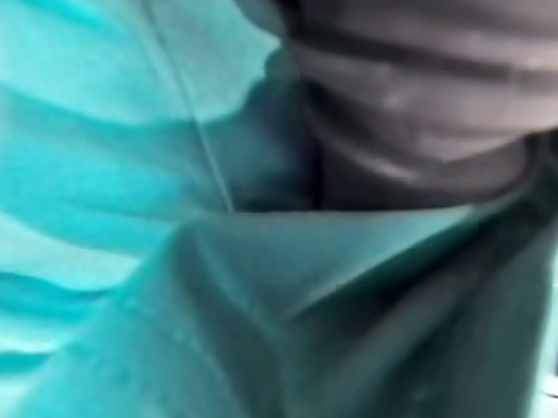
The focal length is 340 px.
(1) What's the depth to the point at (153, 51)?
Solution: Roughly 81 mm.
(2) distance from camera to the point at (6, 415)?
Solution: I'd estimate 99 mm.
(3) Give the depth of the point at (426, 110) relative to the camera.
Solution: It's roughly 101 mm from the lens.
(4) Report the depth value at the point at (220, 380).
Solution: 79 mm or so.
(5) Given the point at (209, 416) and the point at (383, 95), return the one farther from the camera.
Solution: My answer is the point at (383, 95).
